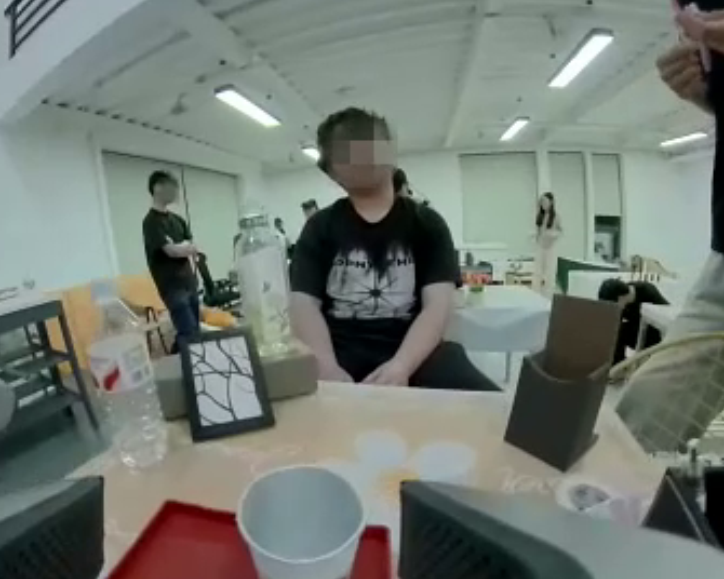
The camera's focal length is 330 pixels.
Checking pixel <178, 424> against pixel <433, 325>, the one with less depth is pixel <178, 424>.
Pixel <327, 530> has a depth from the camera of 188 millimetres.
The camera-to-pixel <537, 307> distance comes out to 1858 millimetres.
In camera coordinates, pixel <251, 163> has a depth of 5199 millimetres.
